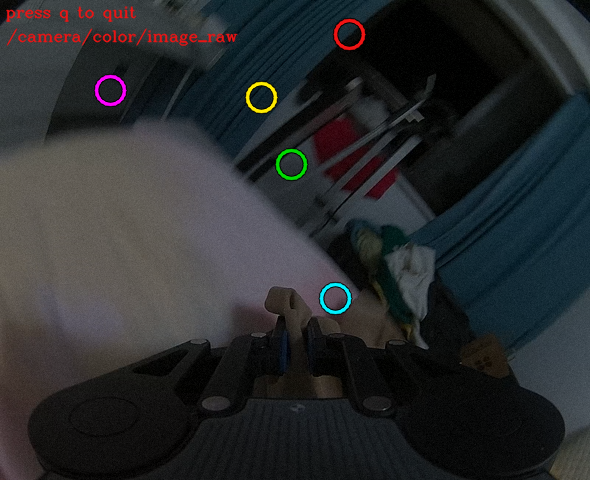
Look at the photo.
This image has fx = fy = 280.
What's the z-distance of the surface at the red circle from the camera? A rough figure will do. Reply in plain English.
It's 1165 millimeters away.

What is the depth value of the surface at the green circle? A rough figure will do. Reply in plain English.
1303 millimeters or so.

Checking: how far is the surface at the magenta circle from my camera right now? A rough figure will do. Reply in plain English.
Looks like 1050 millimeters.

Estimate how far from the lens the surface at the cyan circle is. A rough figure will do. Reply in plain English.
Approximately 307 millimeters.

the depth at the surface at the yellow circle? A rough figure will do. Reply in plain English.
About 1245 millimeters from the camera.

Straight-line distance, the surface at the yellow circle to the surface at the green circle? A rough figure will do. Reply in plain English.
The distance is about 403 millimeters.

